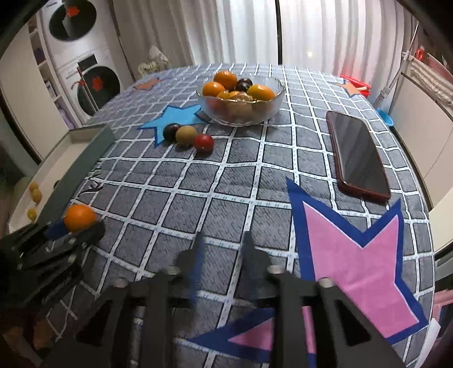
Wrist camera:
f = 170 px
If you average the pixel positions of the orange-yellow fruit at x=258, y=91 and the dark phone at x=361, y=174, is the result to the left or right of the dark phone at x=361, y=174?
Answer:
left
Which sits closer to the frame's left border: the red tomato at x=203, y=143 or the dark phone at x=361, y=174?
Answer:
the red tomato
